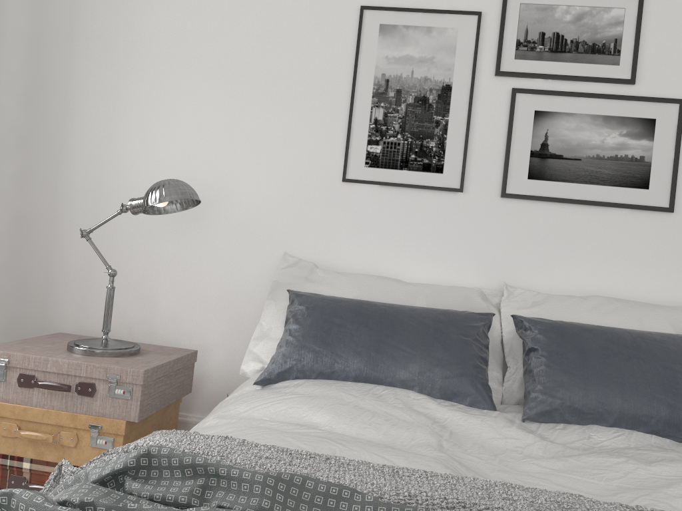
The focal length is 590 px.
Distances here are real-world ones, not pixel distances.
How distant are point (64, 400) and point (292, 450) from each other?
3.77ft

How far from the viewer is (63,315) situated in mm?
2868

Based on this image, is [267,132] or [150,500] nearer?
[150,500]

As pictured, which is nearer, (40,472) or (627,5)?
(40,472)

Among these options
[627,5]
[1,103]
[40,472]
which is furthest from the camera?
[1,103]

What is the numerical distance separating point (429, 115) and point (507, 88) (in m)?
0.36

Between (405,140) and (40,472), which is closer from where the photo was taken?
(40,472)

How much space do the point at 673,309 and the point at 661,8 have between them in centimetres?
130

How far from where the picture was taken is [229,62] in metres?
2.79

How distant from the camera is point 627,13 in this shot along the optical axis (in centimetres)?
256

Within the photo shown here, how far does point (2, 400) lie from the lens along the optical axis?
6.99ft

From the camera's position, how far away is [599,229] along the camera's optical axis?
101 inches

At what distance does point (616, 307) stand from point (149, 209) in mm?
1856

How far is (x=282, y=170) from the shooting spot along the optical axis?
275cm

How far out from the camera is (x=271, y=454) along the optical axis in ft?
4.25

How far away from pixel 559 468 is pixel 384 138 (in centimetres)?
161

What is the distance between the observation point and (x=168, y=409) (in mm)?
2431

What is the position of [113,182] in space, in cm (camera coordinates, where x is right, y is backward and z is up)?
(-110, -285, 35)

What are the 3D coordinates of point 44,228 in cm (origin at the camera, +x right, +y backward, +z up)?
(-145, -289, 13)

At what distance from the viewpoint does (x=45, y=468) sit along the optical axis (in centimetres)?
210

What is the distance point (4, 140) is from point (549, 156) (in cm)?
260

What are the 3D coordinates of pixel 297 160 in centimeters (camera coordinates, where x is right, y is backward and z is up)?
(-20, -274, 44)

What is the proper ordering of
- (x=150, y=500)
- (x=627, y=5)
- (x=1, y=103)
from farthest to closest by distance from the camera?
(x=1, y=103), (x=627, y=5), (x=150, y=500)
